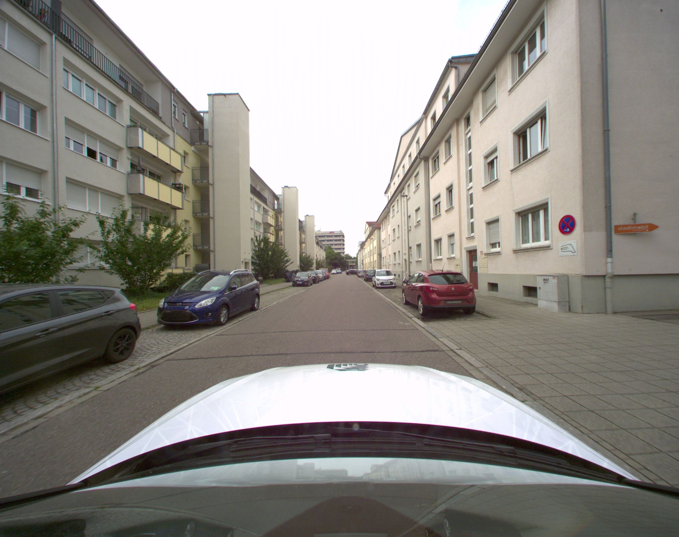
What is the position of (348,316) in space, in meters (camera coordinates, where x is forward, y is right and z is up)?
(8.02, 0.12, -1.54)

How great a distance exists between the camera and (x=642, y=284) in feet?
23.1

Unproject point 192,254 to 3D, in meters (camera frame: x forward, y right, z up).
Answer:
(21.17, -12.68, 0.99)

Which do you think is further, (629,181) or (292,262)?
(292,262)

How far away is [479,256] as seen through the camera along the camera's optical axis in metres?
12.5

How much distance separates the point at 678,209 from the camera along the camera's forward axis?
698 centimetres

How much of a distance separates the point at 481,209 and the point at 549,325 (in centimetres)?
785

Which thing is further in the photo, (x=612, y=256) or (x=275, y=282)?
(x=275, y=282)

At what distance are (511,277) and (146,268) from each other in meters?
16.5

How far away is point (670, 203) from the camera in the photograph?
6.98m

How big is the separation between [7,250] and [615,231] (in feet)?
55.0

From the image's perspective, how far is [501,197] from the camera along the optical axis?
1070cm

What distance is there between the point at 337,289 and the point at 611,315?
1484cm

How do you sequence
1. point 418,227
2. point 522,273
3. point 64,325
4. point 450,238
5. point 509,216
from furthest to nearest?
point 418,227 > point 450,238 > point 509,216 > point 522,273 > point 64,325

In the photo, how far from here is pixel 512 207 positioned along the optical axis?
9995mm

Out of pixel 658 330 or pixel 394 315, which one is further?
pixel 394 315

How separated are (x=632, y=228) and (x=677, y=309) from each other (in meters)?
2.47

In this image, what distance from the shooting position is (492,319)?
22.8ft

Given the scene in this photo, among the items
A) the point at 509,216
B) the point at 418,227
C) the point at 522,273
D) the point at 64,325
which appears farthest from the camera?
the point at 418,227

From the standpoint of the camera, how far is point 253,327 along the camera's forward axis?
6.95m

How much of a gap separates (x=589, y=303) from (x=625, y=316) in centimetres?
76

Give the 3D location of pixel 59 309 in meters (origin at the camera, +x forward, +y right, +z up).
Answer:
(3.89, -4.36, -0.64)

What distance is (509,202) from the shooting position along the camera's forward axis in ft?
33.3
